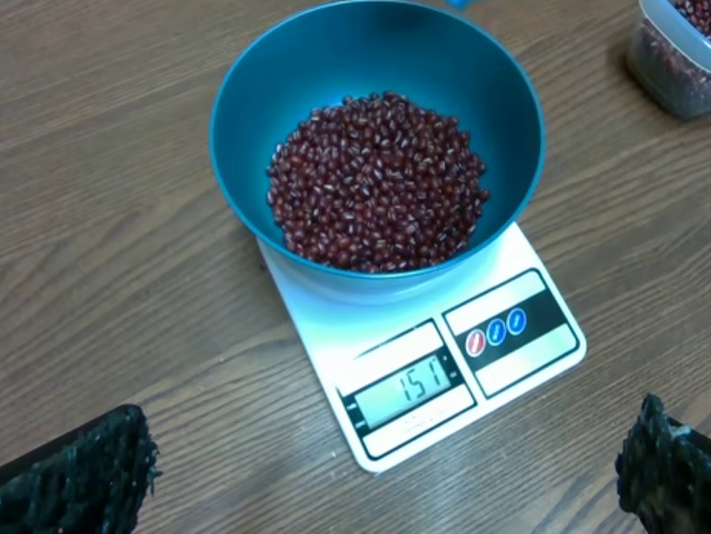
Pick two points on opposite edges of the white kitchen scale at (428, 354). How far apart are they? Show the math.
True size ≈ 15.2 cm
Opposite edges: (310, 362), (536, 254)
Size in pixels = √((536 − 310)² + (362 − 254)²) = 250 px
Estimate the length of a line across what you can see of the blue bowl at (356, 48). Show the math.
True size ≈ 16.6 cm
Opposite edges: (211, 132), (544, 149)
Size in pixels = √((544 − 211)² + (149 − 132)²) = 333 px
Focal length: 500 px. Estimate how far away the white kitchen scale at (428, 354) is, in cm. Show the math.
Depth = focal length × true size / size in pixels = 500 × 15.2 / 250 = 30.4 cm
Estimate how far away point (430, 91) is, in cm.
31.6
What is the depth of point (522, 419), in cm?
29.6
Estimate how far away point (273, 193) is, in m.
0.290
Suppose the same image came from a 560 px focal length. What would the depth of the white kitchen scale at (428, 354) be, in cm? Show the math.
Depth = focal length × true size / size in pixels = 560 × 15.2 / 250 = 34.0 cm
